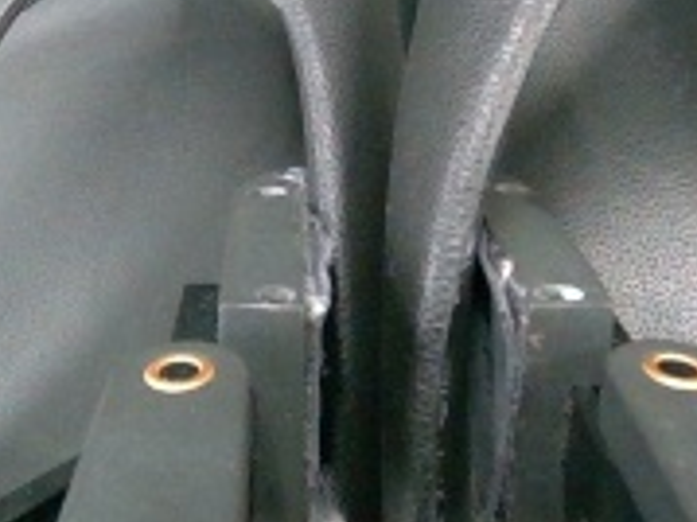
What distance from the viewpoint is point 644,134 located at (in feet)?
0.385

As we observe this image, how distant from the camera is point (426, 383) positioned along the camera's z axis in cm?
8.7

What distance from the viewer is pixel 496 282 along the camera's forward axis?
0.082 meters

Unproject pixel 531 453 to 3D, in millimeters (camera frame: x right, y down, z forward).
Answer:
(16, 17, 79)

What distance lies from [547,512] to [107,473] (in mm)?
42

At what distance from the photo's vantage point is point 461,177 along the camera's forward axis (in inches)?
3.36

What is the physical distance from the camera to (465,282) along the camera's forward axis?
87mm

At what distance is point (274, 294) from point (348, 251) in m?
0.018

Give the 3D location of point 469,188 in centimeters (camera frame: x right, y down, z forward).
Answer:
(1.2, -0.7, 8.6)

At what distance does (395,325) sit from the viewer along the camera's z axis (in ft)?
0.296

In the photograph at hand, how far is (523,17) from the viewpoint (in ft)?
0.277

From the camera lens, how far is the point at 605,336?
2.96 inches

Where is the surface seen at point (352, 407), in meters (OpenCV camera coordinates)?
(0.000, 0.015, 0.091)

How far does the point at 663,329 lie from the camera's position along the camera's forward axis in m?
0.104
